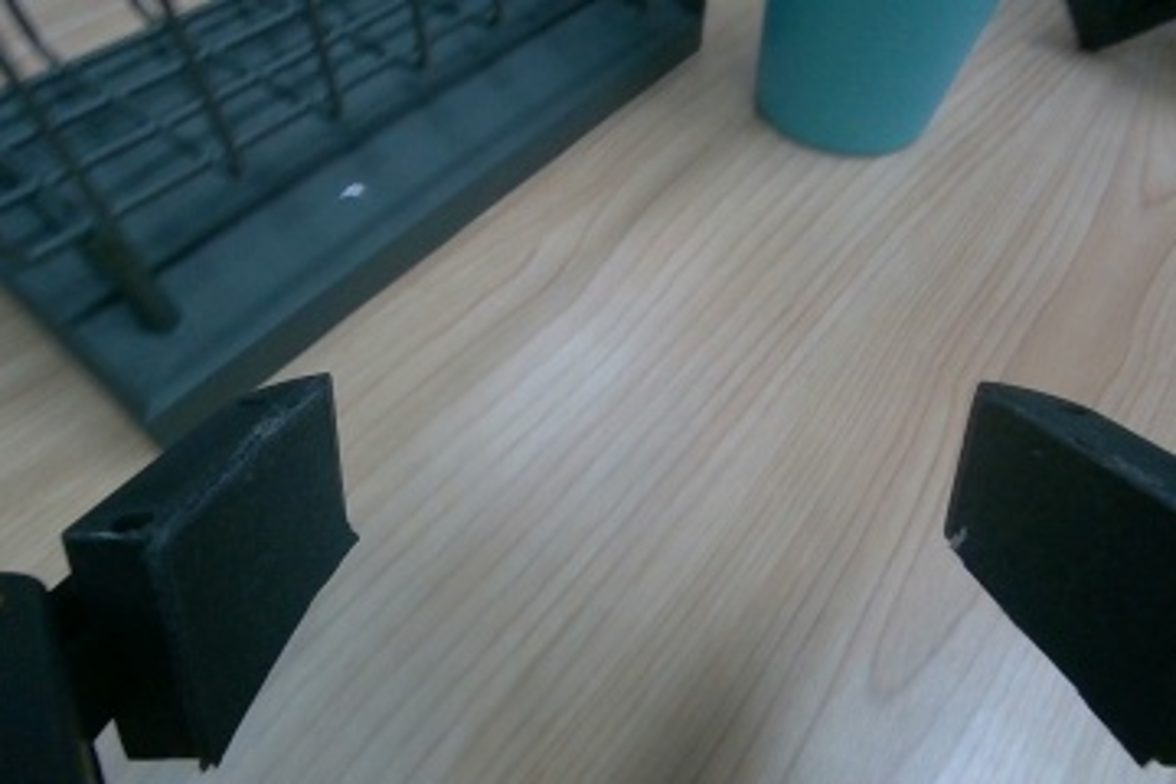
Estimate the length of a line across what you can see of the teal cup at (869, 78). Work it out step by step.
Physical span ≈ 5.8 cm
Edge pixels: (756, 78), (952, 78)
Span in the image = 952 - 756 = 196 px
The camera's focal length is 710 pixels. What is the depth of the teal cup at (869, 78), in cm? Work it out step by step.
Depth = focal length × physical span / span in the image = 710 × 5.8 / 196 = 21.0 cm
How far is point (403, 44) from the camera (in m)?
0.21
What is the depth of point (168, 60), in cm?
19.0
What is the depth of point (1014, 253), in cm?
20.3
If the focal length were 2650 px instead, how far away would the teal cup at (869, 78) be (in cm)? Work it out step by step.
Depth = focal length × physical span / span in the image = 2650 × 5.8 / 196 = 78.4 cm
